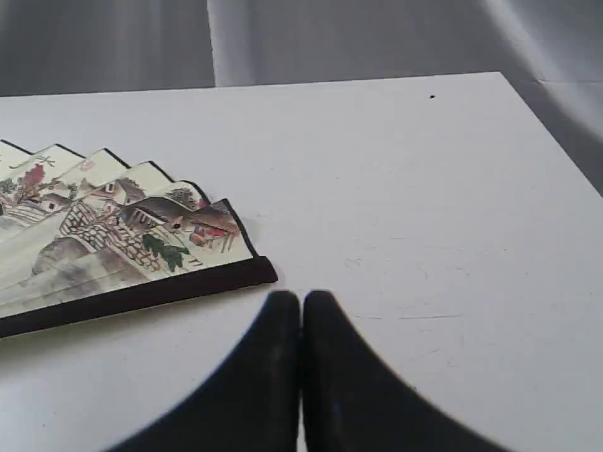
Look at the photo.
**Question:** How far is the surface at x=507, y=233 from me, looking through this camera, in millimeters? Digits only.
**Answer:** 431

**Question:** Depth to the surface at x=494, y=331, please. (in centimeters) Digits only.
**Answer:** 35

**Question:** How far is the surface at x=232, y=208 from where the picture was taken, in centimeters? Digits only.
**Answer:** 47

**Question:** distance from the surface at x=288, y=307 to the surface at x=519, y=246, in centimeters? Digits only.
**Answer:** 35

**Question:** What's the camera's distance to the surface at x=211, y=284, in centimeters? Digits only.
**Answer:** 39

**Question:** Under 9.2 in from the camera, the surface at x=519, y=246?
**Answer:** Nope

